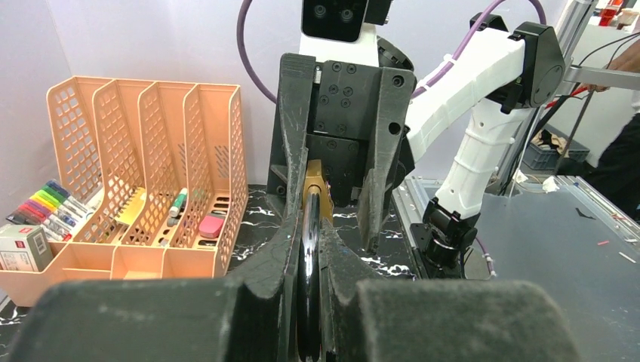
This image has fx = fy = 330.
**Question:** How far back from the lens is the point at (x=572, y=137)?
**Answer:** Maybe 242 centimetres.

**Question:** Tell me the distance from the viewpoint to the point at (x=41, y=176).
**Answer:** Roughly 63 centimetres.

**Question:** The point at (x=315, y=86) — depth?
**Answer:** Approximately 23 centimetres.

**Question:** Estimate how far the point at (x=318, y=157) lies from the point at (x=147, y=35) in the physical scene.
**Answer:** It comes to 63 centimetres.

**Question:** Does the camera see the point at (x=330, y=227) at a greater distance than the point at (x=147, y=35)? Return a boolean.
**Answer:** false

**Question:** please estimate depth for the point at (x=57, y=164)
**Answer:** About 60 centimetres from the camera.

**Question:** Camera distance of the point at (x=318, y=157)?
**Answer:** 23 centimetres from the camera.

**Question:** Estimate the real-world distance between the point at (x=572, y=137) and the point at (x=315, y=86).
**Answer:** Estimated: 295 centimetres.

